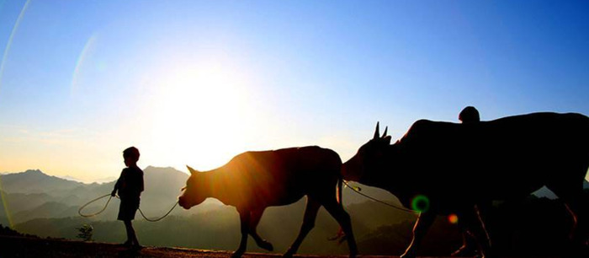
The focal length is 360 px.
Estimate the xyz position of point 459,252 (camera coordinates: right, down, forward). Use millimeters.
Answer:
(4316, 3218, 9438)

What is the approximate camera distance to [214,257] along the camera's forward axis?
816 cm

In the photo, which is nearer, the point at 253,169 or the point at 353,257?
the point at 353,257

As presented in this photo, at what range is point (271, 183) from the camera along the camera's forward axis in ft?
30.5

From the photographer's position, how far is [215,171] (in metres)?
10.0

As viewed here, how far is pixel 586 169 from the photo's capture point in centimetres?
738

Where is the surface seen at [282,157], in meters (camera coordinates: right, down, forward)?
(-0.32, 0.74, 9.45)

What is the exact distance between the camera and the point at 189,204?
9836mm

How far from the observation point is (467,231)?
923cm

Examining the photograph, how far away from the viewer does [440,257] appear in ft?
28.2

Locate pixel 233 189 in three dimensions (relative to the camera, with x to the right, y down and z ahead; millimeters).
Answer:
(-1619, 1597, 9594)

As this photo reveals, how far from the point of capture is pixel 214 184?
9.86 meters

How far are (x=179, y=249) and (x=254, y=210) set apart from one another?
245cm

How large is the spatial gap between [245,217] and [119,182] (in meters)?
4.54

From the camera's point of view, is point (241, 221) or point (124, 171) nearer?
point (241, 221)

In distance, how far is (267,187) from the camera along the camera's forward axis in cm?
933

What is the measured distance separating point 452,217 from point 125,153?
925 centimetres

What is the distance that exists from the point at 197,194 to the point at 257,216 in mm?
1734

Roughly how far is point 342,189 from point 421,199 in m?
2.07

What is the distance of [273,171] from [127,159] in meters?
4.64

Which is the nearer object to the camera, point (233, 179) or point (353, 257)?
point (353, 257)
